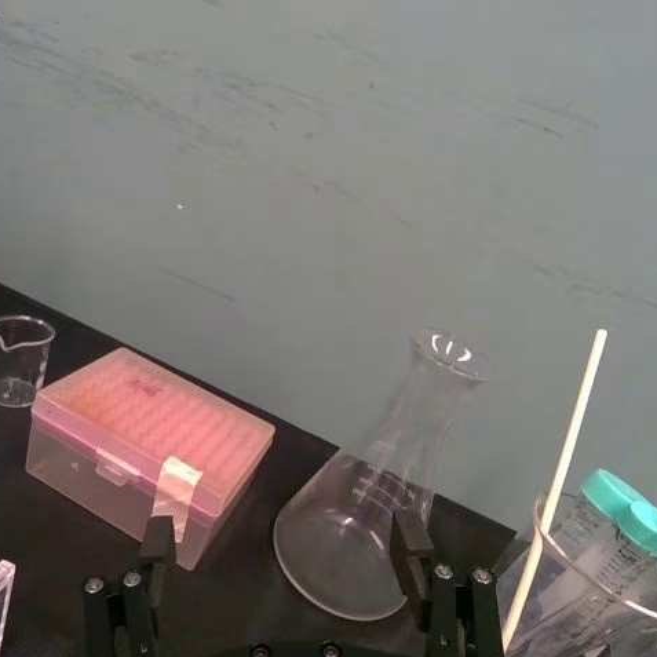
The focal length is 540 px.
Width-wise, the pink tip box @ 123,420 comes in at 5 in.
